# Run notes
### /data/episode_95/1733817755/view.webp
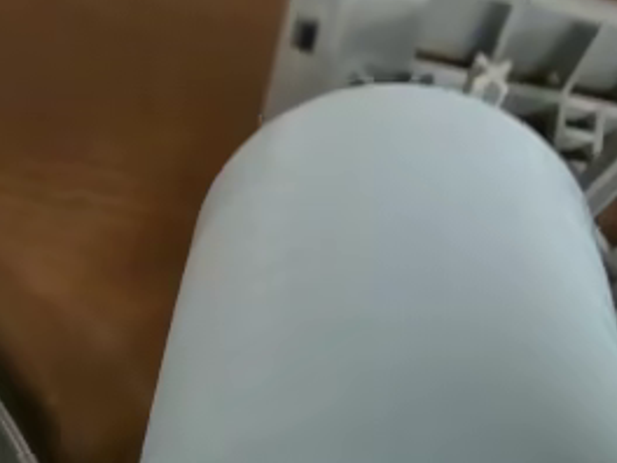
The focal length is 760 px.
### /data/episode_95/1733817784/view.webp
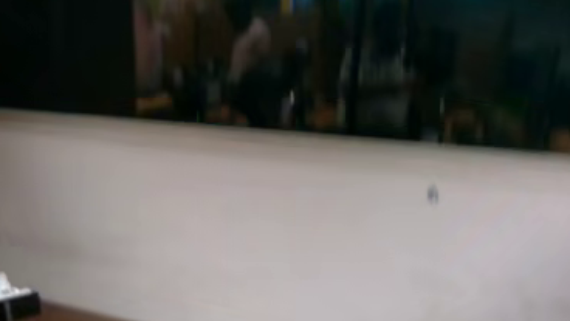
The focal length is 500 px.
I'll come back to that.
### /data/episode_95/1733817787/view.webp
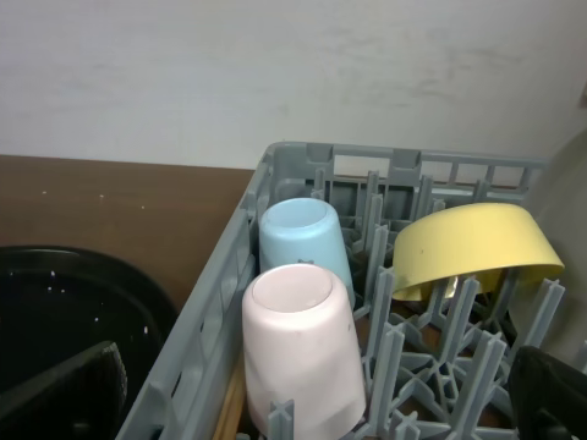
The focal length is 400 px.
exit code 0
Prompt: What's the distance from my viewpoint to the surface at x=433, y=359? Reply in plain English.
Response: By my estimate, the surface at x=433, y=359 is 11 inches from the camera.

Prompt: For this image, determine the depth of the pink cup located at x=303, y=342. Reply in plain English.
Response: The depth of the pink cup located at x=303, y=342 is 8 inches.

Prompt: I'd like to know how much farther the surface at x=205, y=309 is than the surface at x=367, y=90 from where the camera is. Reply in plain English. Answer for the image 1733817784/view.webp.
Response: Relative to the camera, the surface at x=205, y=309 is deeper than the surface at x=367, y=90 by 6 inches.

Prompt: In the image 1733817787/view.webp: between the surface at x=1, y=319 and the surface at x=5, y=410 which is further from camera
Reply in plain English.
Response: Comparing how far the surface at x=1, y=319 and the surface at x=5, y=410 are from the camera, the farther is the surface at x=1, y=319.

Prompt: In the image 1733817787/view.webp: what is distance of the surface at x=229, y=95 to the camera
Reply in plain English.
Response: The surface at x=229, y=95 is at a depth of 23 inches.

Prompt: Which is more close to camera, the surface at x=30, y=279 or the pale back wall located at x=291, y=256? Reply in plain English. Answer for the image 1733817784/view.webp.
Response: Of the surface at x=30, y=279 and the pale back wall located at x=291, y=256, the camera is closer to the pale back wall located at x=291, y=256.

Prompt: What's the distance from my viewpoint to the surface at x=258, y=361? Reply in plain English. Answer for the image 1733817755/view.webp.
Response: The surface at x=258, y=361 appears at a camera distance of 3 inches.

